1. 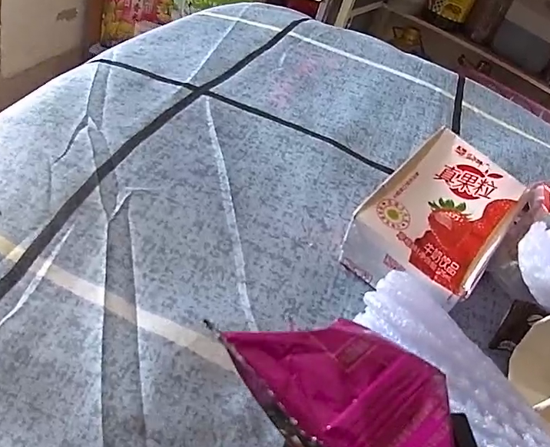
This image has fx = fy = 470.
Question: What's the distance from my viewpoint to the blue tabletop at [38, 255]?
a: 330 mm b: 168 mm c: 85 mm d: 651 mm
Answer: b

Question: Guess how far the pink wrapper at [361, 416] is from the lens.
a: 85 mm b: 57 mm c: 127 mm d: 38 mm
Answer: a

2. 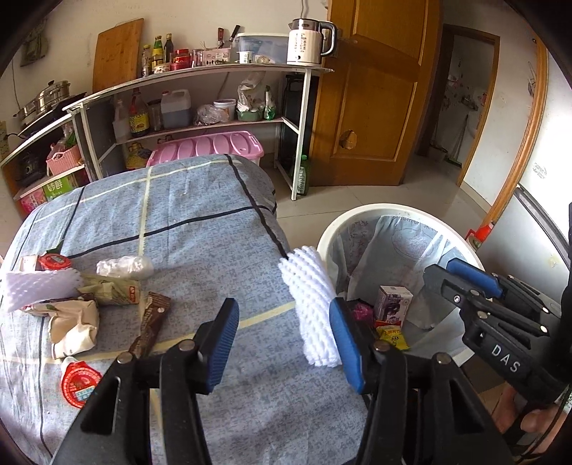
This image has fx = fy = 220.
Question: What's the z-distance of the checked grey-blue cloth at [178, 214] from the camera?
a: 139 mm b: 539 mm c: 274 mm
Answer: c

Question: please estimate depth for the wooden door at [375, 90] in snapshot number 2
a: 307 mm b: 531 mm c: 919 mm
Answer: c

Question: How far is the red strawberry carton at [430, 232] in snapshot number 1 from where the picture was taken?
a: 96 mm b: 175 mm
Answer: b

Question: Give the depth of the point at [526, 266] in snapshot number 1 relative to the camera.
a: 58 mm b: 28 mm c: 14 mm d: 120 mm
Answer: d

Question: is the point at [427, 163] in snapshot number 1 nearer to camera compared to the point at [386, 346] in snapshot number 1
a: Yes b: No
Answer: b

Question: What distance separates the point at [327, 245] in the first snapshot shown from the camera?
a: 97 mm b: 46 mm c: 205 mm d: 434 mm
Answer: c

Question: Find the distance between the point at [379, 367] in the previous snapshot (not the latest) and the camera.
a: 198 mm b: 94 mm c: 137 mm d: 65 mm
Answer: b

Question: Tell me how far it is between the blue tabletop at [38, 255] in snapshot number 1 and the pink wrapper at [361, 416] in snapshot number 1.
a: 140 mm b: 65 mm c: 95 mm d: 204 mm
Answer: a

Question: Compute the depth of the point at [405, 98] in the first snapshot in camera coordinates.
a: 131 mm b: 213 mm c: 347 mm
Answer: c

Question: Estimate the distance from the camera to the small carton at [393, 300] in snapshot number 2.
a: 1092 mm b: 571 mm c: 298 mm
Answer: c

